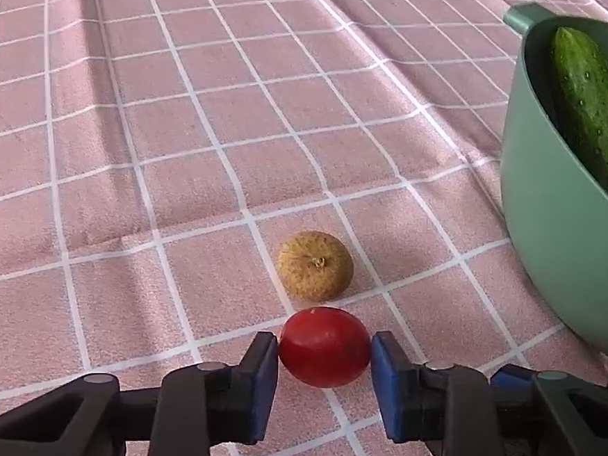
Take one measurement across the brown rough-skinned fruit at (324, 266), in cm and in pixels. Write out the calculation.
Actual span ≈ 2.8 cm
Edge pixels: (276, 266), (354, 266)
Span in pixels = 354 - 276 = 78 px
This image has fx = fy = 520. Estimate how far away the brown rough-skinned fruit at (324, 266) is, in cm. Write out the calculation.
Distance from the camera = focal length · actual span / span in pixels = 520 · 2.8 / 78 = 18.7 cm
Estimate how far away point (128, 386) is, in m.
0.158
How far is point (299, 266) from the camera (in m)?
0.180
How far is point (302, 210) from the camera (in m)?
0.222
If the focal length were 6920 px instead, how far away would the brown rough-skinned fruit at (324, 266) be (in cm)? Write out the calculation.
Distance from the camera = focal length · actual span / span in pixels = 6920 · 2.8 / 78 = 248.4 cm
